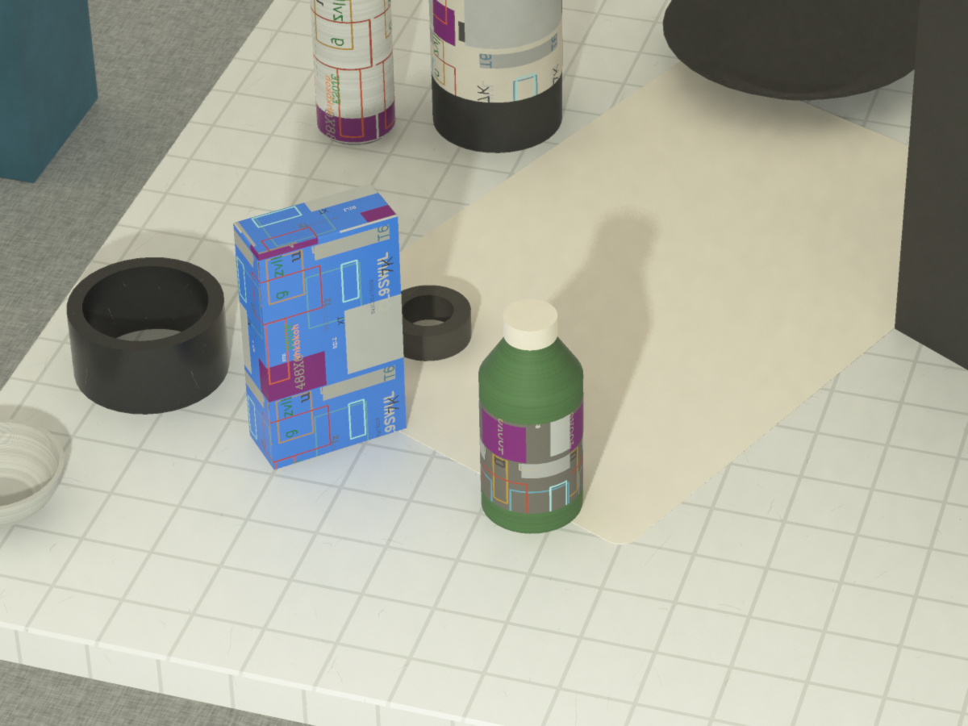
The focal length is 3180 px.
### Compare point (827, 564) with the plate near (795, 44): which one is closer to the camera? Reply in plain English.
Looks like point (827, 564).

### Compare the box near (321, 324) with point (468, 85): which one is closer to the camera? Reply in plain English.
Looks like the box near (321, 324).

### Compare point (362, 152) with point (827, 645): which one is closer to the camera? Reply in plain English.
Looks like point (827, 645).

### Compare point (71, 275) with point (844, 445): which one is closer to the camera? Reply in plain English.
Looks like point (844, 445).

